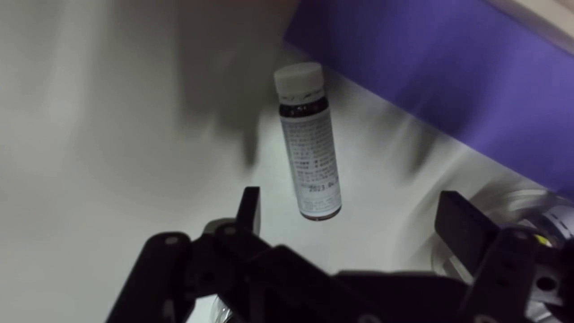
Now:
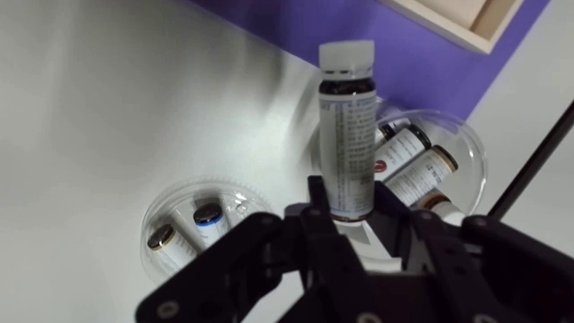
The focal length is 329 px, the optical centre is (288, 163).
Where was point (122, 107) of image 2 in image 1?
[205, 184]
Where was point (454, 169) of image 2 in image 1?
out of view
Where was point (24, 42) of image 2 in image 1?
[91, 105]
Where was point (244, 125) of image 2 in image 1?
[355, 210]
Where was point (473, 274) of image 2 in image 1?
on the gripper
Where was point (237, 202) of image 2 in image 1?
hidden
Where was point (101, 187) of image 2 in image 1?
hidden
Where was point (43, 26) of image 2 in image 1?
[116, 86]
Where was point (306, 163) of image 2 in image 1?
[422, 259]
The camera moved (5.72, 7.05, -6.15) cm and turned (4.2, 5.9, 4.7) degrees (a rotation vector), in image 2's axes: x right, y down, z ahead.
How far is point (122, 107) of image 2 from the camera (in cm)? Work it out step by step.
In image 1: (205, 184)
Lens distortion: small
Without the rotation = (205, 184) rotated by (-4.2, -5.9, -4.7) degrees = (170, 218)
Shift in y = 218 − 107 = 111 px
Pixels from centre = 218 − 163 = 55 px
Depth = (focal length × move down − pixels from centre × move ahead) / shift = (329 × 7.05 − 55 × (-6.15)) / 111 = (2319.45 − (-338.25)) / 111 = 2657.7 / 111 = 23.9 cm
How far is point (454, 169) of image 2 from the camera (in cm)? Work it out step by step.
In image 1: out of view, so can't triangulate
Estimated depth ≈ 23.3 cm
